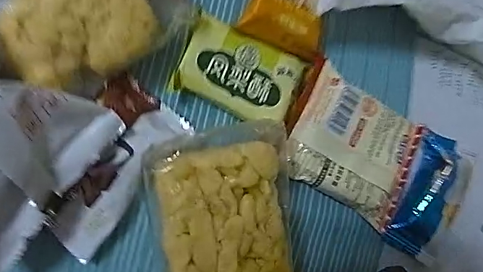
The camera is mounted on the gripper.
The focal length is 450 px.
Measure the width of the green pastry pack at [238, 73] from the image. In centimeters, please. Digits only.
4.0
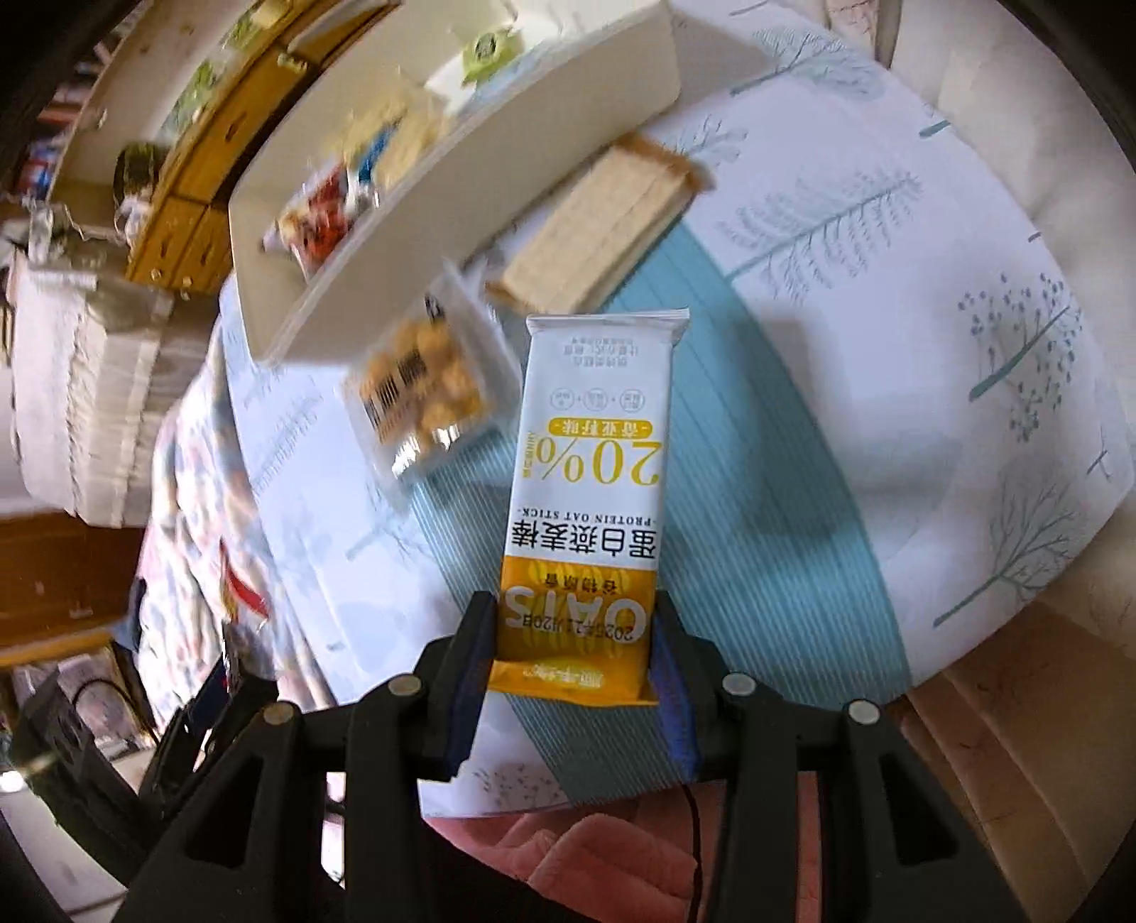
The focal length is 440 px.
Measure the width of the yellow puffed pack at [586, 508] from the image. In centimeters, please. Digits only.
3.9
